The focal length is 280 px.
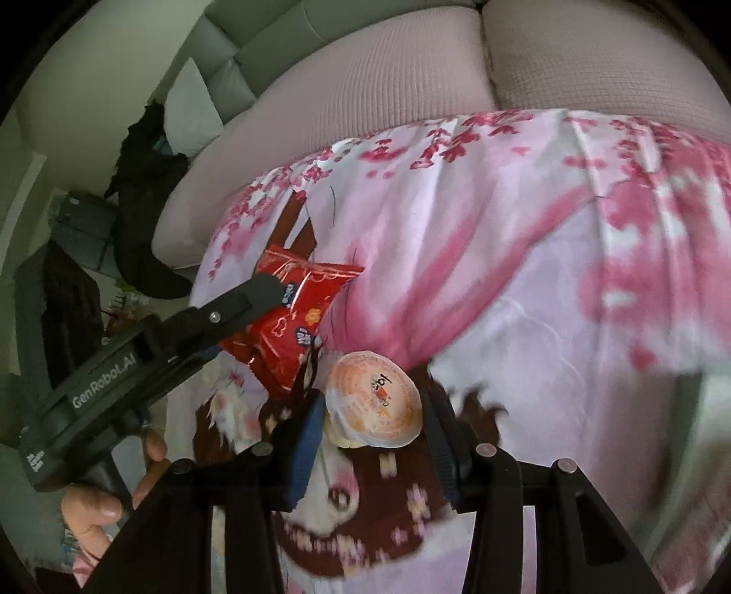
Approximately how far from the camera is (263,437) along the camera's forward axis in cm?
20.8

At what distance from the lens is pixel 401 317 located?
16.8 centimetres

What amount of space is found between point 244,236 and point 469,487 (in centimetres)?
32.4

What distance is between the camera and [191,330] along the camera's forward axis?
99mm

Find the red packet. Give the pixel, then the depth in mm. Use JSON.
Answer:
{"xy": [292, 320], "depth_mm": 146}

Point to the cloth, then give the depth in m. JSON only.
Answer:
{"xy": [548, 274], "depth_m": 0.125}

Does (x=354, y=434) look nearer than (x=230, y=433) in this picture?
Yes

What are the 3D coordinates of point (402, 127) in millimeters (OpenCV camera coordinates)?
(29, -181, 214)

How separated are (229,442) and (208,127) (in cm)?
111.2

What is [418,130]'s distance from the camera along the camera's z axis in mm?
199

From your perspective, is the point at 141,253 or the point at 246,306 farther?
the point at 141,253

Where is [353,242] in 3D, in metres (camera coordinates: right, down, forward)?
(-0.012, -0.058, 0.198)

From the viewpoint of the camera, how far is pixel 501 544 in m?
0.040

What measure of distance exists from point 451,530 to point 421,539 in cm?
2.0

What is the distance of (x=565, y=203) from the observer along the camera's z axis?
0.123 m

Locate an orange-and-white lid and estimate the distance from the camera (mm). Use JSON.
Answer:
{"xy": [372, 398], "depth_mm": 108}

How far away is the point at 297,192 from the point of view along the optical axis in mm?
258

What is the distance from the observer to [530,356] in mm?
123

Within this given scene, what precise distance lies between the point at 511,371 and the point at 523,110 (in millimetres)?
205

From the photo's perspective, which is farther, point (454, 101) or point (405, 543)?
point (454, 101)
